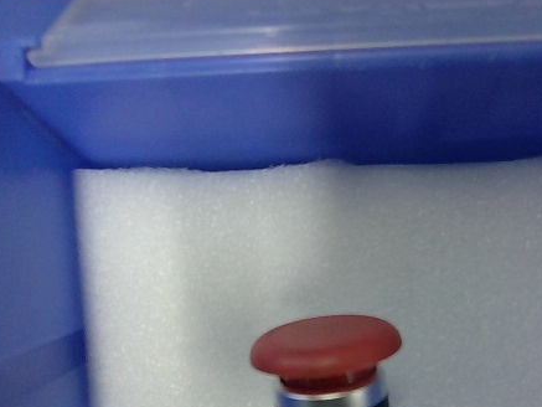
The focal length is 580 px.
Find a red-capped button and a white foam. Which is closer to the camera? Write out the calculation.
Red-capped button: at (321, 354), depth: about 13.1 cm
White foam: at (478, 257), depth: about 18.5 cm
Compare the depths: 13.1 < 18.5
Closer: red-capped button
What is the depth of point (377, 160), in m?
0.19
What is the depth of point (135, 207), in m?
0.19
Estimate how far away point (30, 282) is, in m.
0.16
